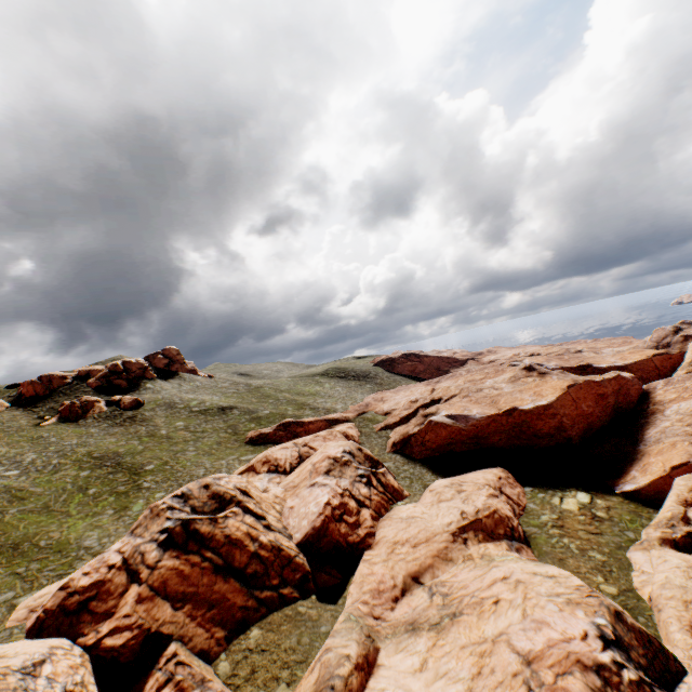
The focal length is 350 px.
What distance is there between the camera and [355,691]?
58.3 ft

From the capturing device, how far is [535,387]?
52094mm

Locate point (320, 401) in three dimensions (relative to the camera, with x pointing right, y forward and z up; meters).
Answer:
(-5.23, 71.25, -11.47)

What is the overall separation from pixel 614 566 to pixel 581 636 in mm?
16646

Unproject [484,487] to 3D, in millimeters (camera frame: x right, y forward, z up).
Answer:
(14117, 35156, -14337)

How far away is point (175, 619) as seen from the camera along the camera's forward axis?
21562 millimetres

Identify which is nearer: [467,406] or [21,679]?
[21,679]

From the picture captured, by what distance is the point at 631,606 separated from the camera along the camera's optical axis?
2458 cm

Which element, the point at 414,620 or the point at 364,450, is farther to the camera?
the point at 364,450

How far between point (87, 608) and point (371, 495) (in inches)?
879

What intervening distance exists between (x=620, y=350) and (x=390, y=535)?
78.1 metres

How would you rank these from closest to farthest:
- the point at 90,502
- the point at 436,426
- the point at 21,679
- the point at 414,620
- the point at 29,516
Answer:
the point at 21,679 → the point at 414,620 → the point at 29,516 → the point at 90,502 → the point at 436,426

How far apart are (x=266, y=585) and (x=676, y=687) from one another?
23118 millimetres

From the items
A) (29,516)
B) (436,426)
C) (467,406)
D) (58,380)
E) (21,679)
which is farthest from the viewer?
(58,380)

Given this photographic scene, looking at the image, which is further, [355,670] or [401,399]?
[401,399]

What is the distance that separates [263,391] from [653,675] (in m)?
69.4

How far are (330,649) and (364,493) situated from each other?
14.3m

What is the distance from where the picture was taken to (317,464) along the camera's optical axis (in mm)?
37969

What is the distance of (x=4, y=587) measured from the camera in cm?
2577

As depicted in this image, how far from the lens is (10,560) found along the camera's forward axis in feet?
92.1

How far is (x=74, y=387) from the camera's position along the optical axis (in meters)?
65.9

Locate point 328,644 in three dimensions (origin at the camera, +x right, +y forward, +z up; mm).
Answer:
(-1048, 20328, -17565)

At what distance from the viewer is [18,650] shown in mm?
17188
